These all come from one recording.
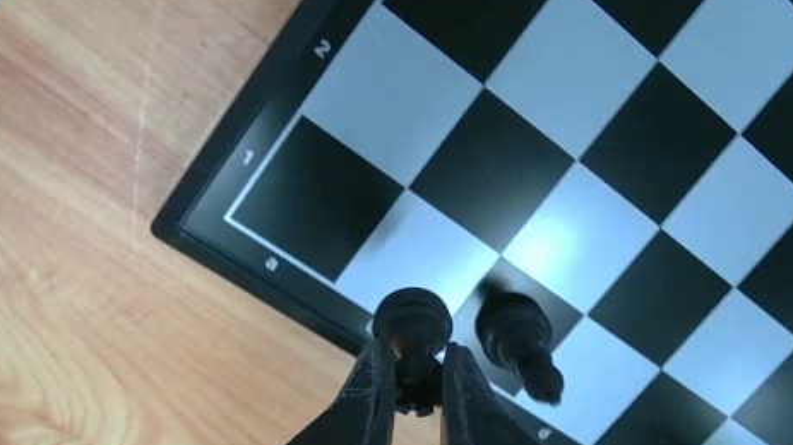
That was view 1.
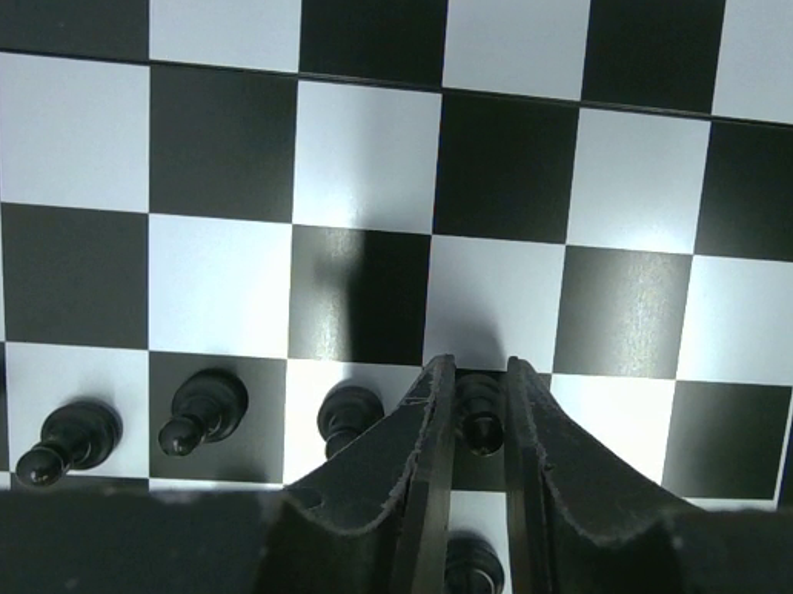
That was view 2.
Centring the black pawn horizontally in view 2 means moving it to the right.
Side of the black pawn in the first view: right.
